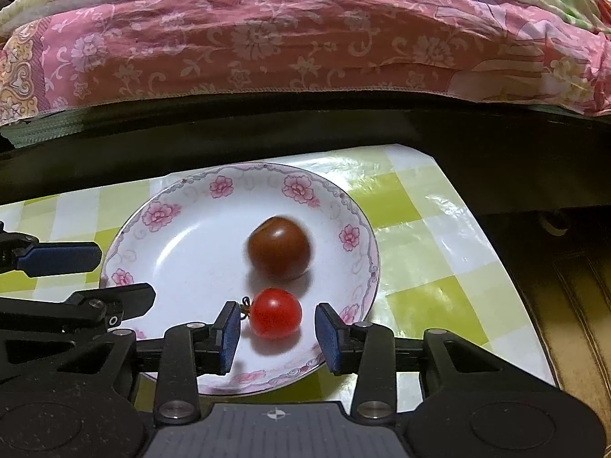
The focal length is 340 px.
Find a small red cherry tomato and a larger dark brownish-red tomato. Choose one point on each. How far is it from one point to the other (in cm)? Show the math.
Small red cherry tomato: pixel (276, 313), depth ≈ 17.9 cm
Larger dark brownish-red tomato: pixel (279, 247), depth ≈ 19.6 cm
Offset in the image plane ≈ 3.5 cm
Depth offset = 19.6 − 17.9 = 1.7 cm
Distance = √(offset in the image plane² + depth offset²) = √(3.5² + 1.7²) = 3.9 cm
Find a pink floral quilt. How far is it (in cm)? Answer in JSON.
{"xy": [276, 43], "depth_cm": 25.8}
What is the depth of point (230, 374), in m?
0.172
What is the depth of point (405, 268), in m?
0.224
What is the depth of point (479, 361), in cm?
7.0
